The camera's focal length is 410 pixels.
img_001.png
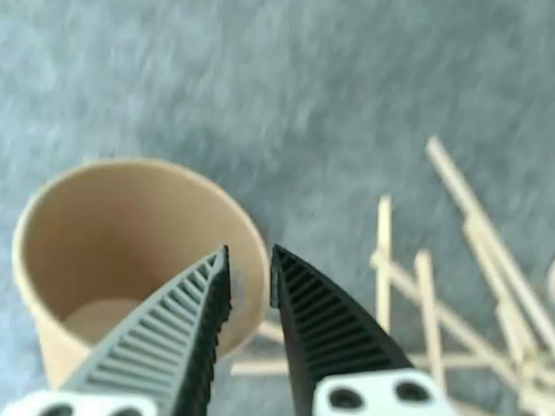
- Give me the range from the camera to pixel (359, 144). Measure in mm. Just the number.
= 178
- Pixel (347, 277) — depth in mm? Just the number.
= 200
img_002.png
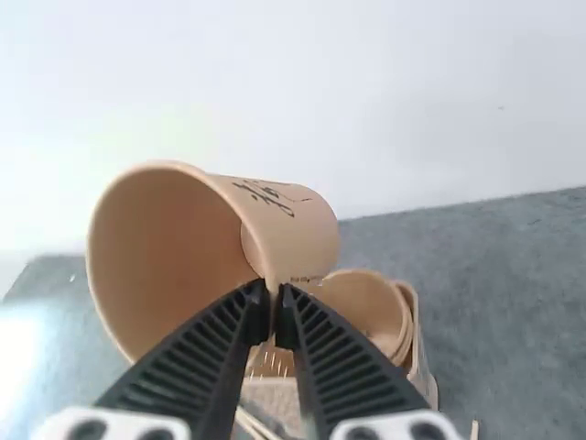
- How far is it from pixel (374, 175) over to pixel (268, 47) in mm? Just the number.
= 199
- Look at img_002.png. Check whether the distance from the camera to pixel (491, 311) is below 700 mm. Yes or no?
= Yes.
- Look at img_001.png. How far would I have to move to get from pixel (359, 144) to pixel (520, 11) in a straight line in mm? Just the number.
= 78
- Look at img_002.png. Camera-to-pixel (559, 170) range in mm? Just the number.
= 469
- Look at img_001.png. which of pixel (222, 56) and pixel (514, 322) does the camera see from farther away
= pixel (514, 322)
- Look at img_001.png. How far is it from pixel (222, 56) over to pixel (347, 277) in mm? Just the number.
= 115
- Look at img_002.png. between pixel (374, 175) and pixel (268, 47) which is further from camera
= pixel (374, 175)
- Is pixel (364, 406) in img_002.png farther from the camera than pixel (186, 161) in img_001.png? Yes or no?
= No.
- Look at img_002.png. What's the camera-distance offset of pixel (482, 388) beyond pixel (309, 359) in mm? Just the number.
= 271
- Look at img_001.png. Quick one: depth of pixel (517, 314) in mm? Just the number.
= 205
